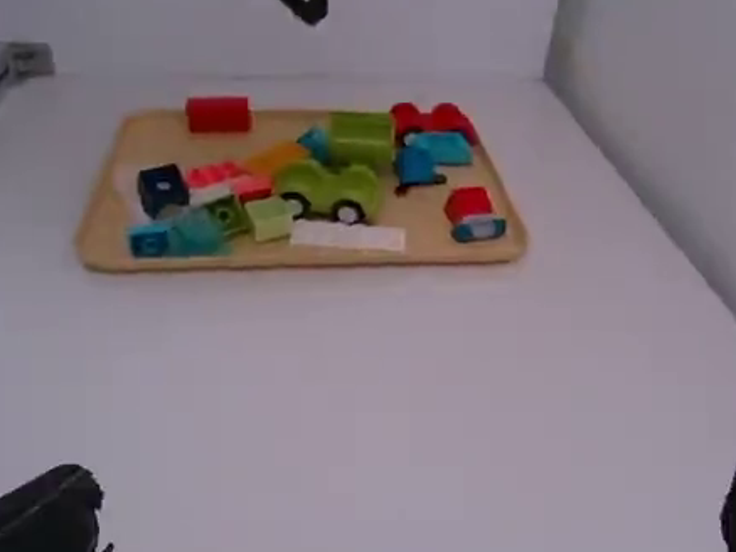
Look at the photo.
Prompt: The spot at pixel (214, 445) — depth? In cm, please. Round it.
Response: 41 cm

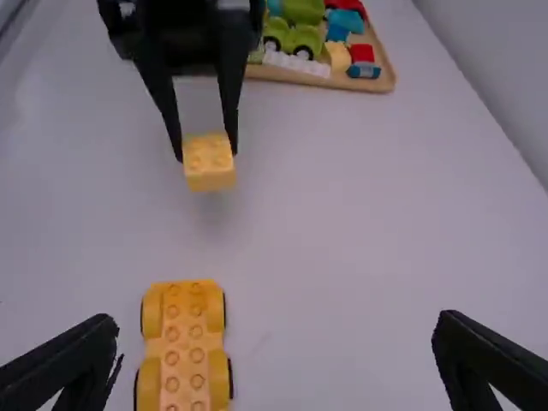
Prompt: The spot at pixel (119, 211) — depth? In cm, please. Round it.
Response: 30 cm

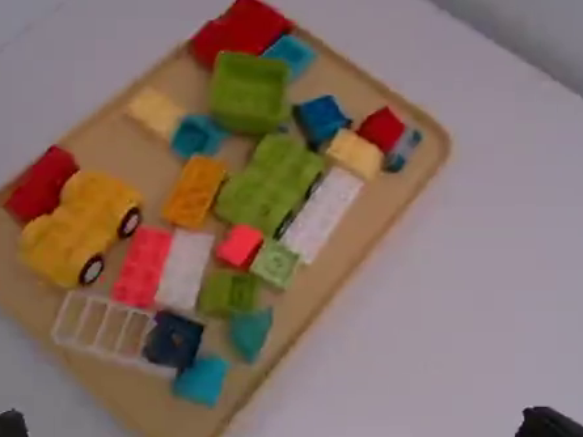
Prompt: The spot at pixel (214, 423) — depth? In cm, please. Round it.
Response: 36 cm

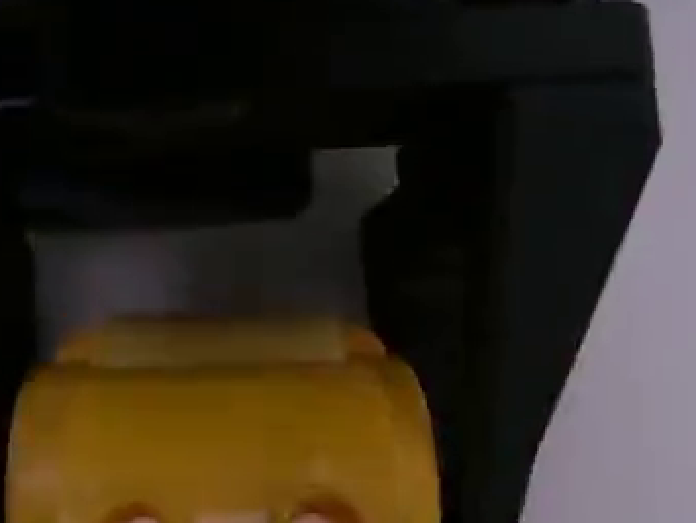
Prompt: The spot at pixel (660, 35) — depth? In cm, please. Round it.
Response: 19 cm

